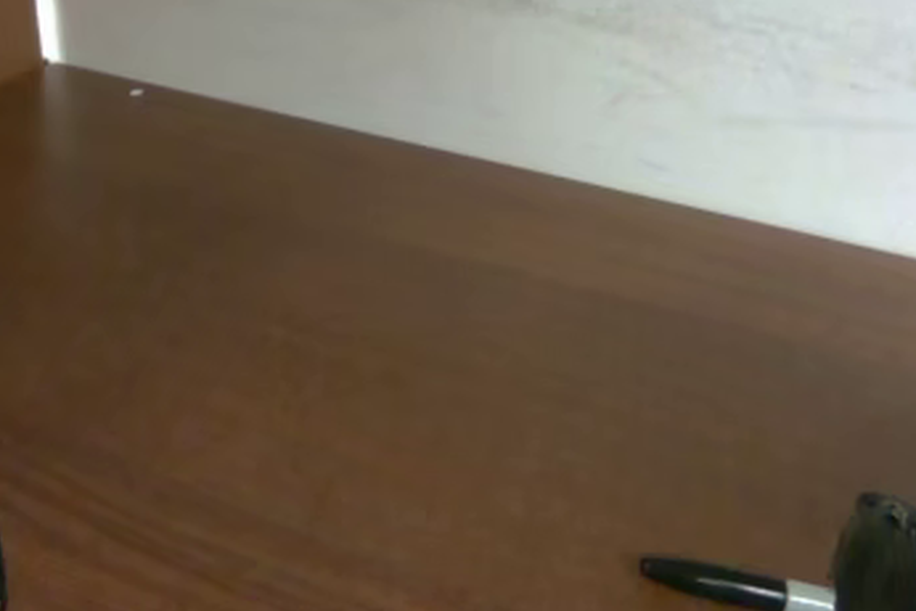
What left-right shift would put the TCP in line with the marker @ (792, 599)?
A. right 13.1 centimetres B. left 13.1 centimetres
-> A
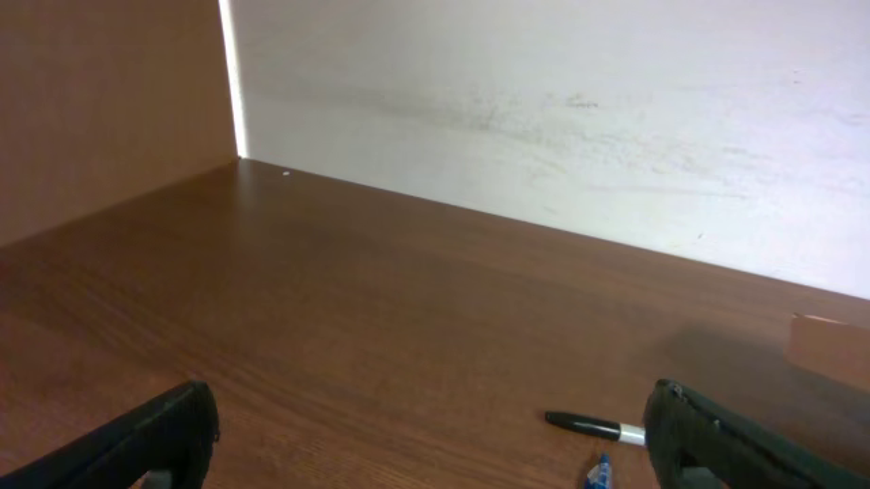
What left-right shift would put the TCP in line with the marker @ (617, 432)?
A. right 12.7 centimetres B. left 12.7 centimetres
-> A
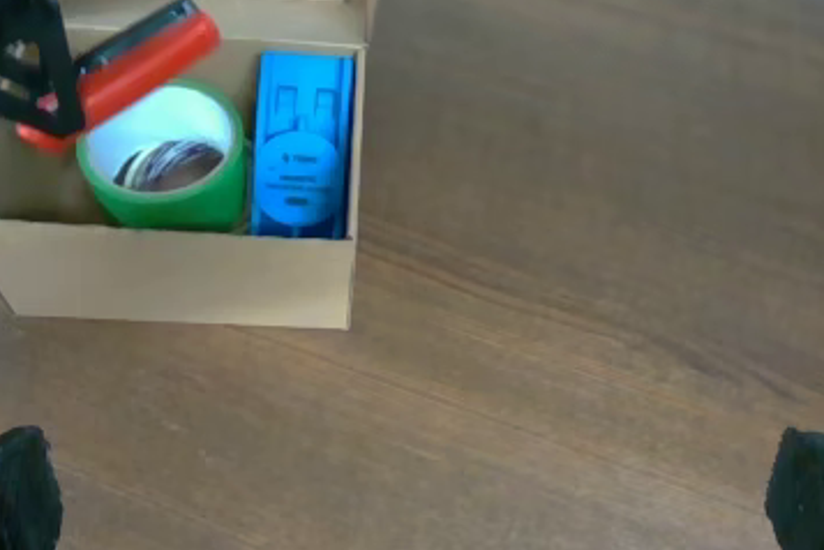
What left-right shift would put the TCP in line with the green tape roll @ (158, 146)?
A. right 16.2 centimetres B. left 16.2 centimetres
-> B
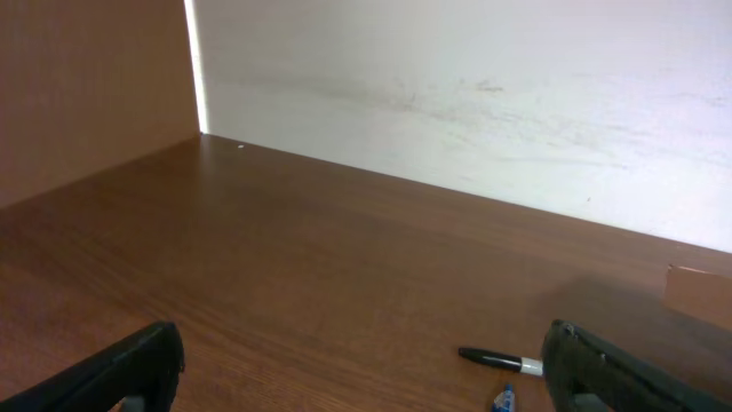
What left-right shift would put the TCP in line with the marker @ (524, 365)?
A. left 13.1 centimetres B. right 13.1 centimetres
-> B
